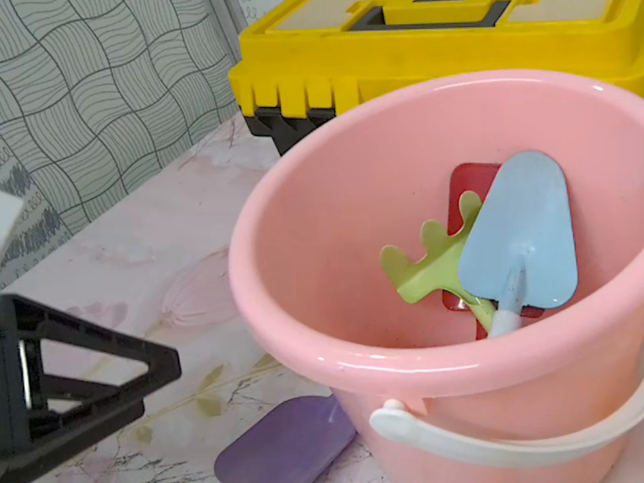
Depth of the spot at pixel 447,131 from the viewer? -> 35.5 cm
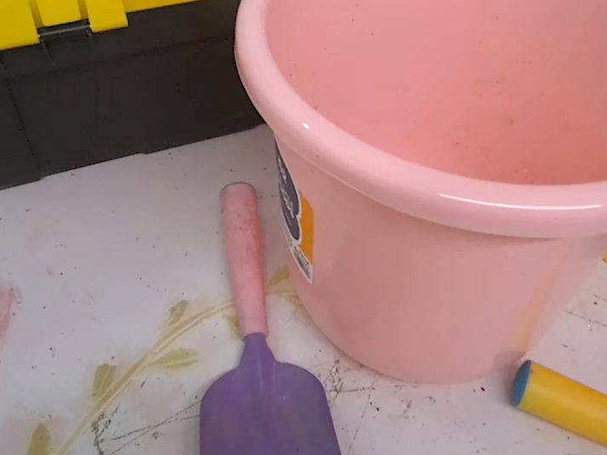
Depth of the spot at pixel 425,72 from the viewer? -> 37.3 cm
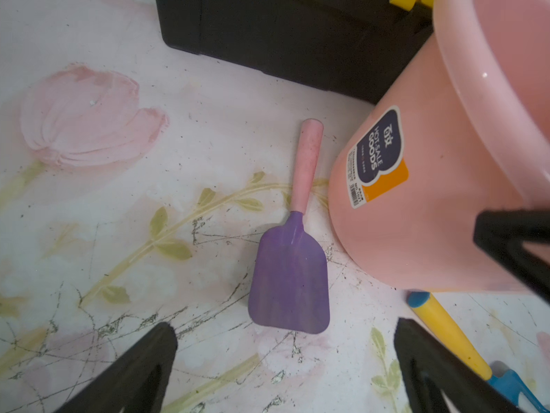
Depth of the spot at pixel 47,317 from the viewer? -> 17.0 cm
